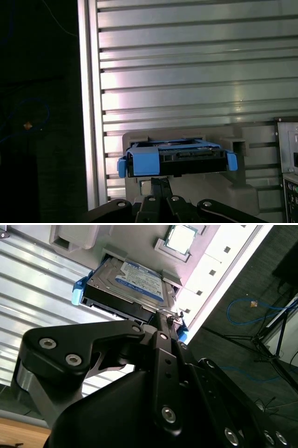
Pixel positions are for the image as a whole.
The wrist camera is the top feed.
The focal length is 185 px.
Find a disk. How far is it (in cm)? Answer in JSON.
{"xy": [179, 155], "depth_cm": 18.8}
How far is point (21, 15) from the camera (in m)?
1.225
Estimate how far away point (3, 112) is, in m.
1.189
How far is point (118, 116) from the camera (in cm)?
34.5
